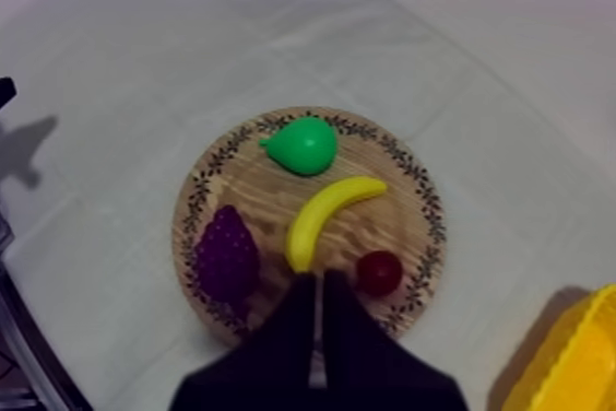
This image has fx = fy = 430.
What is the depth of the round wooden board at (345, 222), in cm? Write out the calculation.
Physical span ≈ 30.7 cm
Endpoints: (173, 231), (444, 217)
Span in pixels = sqrt((444 - 173)^2 + (231 - 217)^2) = 271 px
Distance from the camera = focal length * physical span / span in pixels = 430 * 30.7 / 271 = 48.7 cm
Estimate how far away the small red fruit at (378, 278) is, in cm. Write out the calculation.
Physical span ≈ 4.9 cm
Endpoints: (378, 298), (380, 251)
Span in pixels = sqrt((380 - 378)^2 + (298 - 251)^2) = 47 px
Distance from the camera = focal length * physical span / span in pixels = 430 * 4.9 / 47 = 44.8 cm
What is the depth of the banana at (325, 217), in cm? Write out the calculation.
Physical span ≈ 12.3 cm
Endpoints: (286, 258), (365, 176)
Span in pixels = sqrt((365 - 286)^2 + (258 - 176)^2) = 114 px
Distance from the camera = focal length * physical span / span in pixels = 430 * 12.3 / 114 = 46.4 cm
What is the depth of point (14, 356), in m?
0.382
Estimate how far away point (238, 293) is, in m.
0.422
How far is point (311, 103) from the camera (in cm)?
53.2
